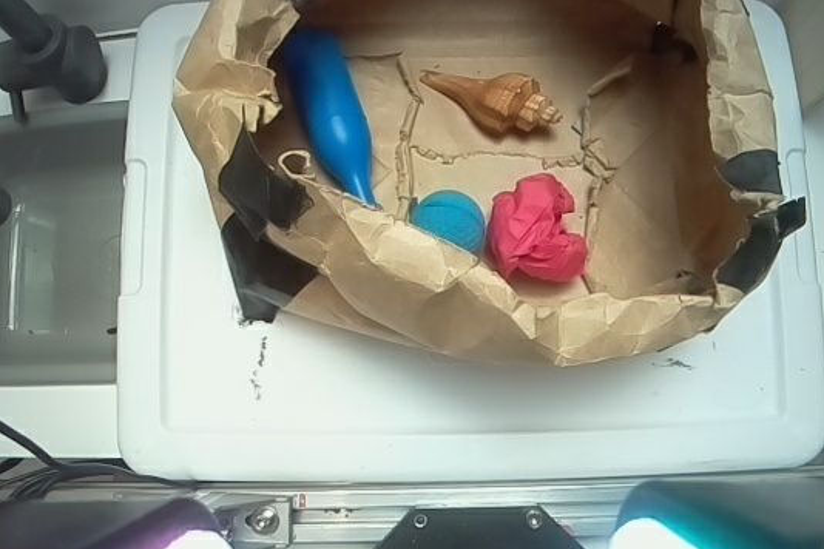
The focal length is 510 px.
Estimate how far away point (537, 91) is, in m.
0.287
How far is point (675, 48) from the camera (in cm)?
27.5
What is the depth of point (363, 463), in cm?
28.1
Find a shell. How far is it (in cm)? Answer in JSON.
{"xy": [494, 97], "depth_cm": 28.8}
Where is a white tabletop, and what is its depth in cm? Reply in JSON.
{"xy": [465, 406], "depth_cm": 28.3}
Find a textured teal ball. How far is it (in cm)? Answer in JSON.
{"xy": [448, 219], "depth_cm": 26.4}
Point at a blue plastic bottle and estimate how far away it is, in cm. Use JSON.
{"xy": [326, 108], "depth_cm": 27.3}
